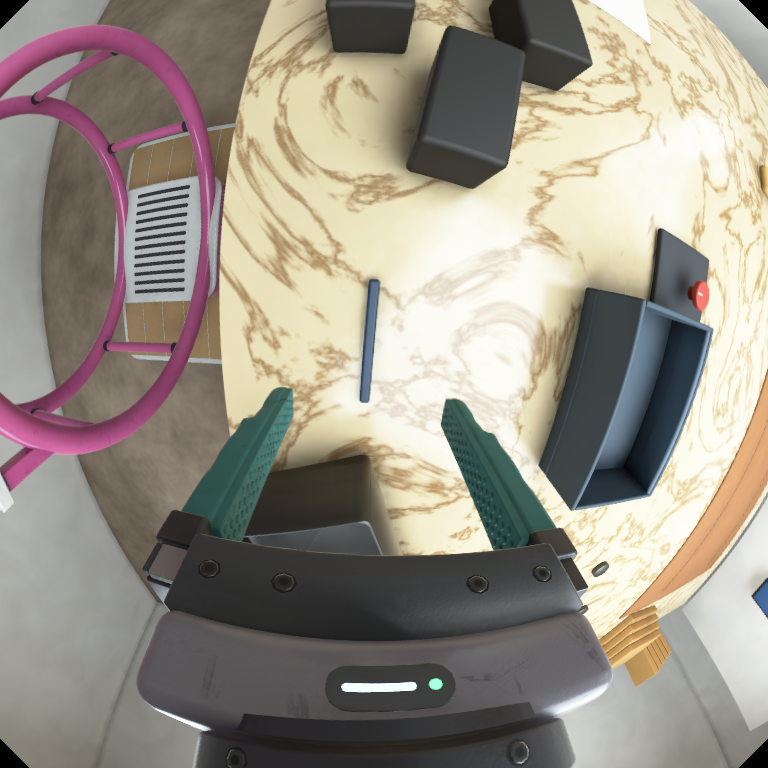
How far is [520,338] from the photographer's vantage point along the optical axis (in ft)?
1.315

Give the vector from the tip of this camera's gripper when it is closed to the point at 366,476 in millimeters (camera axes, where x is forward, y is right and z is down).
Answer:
(234, -15, 109)

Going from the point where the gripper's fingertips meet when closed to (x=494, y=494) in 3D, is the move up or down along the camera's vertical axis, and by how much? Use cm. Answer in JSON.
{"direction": "down", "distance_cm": 2.4}

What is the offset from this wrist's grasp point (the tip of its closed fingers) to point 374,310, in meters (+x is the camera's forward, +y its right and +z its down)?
(0.201, -0.003, -0.100)

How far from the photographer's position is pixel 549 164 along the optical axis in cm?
31.2

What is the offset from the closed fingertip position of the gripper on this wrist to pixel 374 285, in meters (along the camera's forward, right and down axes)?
(0.190, -0.003, -0.128)

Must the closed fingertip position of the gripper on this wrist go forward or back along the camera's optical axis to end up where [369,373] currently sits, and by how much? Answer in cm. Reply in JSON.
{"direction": "forward", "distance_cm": 23.0}

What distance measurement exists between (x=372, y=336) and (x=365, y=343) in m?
0.012

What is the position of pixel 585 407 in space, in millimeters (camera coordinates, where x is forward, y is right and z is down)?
(370, 276, 32)

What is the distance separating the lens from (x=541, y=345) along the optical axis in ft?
1.330

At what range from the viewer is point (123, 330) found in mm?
1043

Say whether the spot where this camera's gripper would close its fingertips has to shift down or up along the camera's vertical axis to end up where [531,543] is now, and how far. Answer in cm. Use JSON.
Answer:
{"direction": "down", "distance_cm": 3.2}

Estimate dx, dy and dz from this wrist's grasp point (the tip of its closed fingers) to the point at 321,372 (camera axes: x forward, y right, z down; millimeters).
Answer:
(239, -74, -28)

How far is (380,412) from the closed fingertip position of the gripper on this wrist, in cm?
26.5

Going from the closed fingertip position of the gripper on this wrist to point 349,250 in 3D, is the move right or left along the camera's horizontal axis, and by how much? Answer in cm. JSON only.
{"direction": "left", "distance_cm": 3.3}

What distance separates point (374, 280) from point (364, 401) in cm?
15.5

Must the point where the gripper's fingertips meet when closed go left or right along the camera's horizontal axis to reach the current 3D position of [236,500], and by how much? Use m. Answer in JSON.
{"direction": "left", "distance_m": 0.035}

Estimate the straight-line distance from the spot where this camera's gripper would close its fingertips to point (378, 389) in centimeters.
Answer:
25.1

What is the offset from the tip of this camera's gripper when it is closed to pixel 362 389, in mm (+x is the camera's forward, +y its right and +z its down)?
(237, -19, -5)
